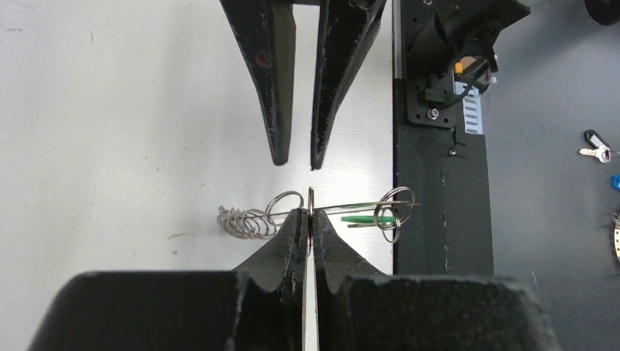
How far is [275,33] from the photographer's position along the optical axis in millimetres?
123

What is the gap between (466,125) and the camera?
1.373 feet

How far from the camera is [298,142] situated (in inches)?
14.26

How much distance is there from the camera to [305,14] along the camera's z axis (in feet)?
1.30

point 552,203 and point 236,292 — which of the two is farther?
point 552,203

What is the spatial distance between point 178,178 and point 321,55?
0.841 ft

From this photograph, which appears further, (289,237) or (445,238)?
(445,238)

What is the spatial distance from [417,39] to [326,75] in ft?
1.09

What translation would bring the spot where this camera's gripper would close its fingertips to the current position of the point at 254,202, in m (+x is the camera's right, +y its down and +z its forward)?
(-0.062, 0.007, 0.189)

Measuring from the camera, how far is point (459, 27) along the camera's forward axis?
323 mm

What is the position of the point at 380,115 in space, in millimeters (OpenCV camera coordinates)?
(82, -77, 392)

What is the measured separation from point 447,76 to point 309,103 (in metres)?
0.19

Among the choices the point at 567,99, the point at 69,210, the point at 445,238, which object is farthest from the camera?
the point at 567,99

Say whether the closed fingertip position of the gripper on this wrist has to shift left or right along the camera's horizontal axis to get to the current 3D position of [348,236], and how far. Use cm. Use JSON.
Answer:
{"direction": "right", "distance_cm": 4.0}

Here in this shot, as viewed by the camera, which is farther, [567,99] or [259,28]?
[567,99]

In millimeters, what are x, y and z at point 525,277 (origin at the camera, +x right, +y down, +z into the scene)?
(266, 125, 395)

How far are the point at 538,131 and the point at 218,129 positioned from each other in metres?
0.43

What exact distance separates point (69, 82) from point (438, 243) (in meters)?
0.44

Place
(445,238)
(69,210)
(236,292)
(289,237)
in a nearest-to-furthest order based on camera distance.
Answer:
(236,292) → (289,237) → (69,210) → (445,238)

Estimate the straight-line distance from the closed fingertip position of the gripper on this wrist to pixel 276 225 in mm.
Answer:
193

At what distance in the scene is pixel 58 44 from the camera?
1.065 feet

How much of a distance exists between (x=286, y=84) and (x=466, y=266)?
33.6 cm

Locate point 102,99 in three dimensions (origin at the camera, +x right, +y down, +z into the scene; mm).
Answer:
(-218, -82, 324)

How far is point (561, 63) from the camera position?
0.48m

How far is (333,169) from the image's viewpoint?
365mm

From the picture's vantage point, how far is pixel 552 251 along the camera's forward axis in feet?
1.35

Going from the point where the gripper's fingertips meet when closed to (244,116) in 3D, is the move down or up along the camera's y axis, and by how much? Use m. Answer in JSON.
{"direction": "up", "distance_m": 0.087}
